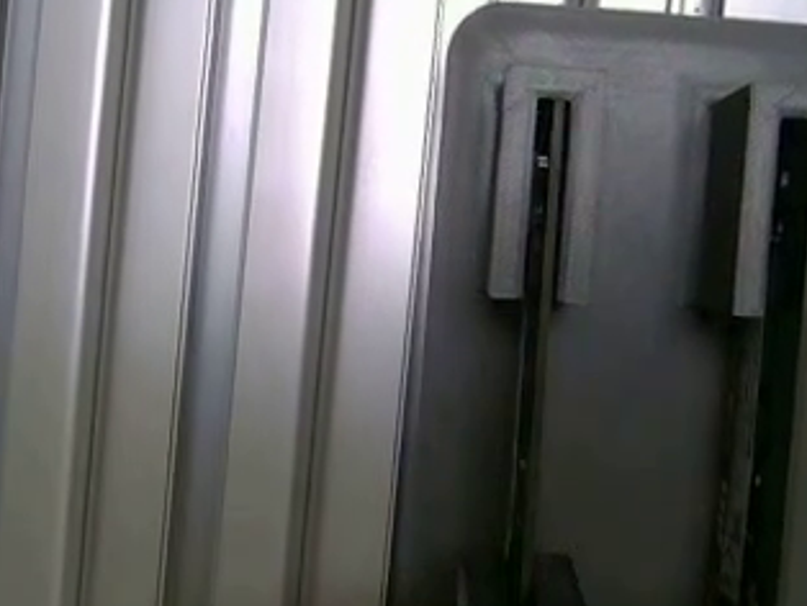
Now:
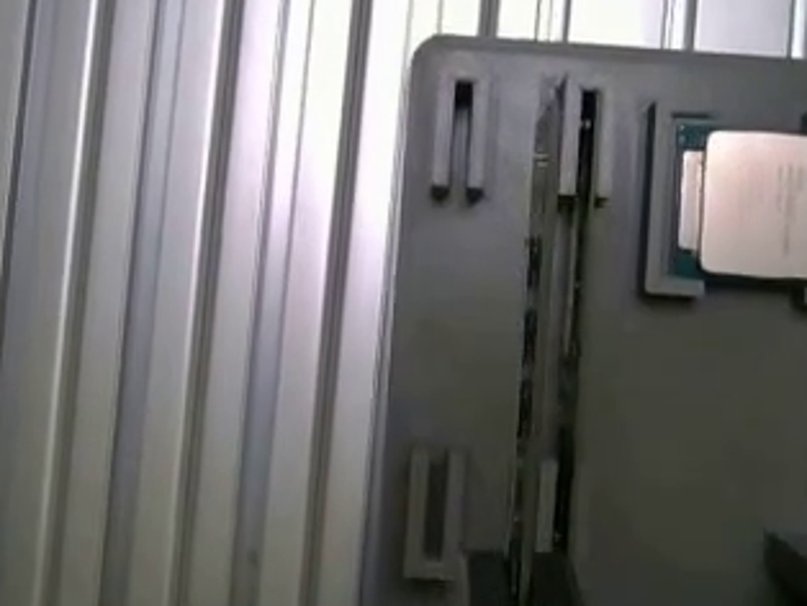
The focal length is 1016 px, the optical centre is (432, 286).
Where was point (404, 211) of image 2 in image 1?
[434, 317]
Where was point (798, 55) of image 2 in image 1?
out of view
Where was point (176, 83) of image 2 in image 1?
[36, 80]
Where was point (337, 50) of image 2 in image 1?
[319, 23]
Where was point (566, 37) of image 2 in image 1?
[720, 3]
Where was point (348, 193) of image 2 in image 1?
[335, 278]
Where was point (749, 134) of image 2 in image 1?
out of view
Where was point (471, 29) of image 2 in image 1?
out of view
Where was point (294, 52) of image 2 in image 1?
[242, 27]
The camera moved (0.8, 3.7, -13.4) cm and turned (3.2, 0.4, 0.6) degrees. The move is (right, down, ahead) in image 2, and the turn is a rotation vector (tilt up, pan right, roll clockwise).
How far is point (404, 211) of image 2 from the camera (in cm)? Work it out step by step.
In image 1: (434, 317)
Lens distortion: small
Corrected for the turn = (434, 317) rotated by (-3.2, -0.4, -0.6) degrees = (428, 374)
Parallax in y = 374 - 211 = 163 px
Pixels from centre = 374 - 286 = 88 px
Depth = (focal length * move down - pixels from centre * move ahead) / parallax = (1016 * 3.7 - 88 * (-13.4)) / 163 = (3759.2 - (-1179.2)) / 163 = 4938.4 / 163 = 30.3 cm
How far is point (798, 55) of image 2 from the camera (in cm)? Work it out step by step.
In image 1: out of view, so can't triangulate
Depth by eye: about 31.7 cm
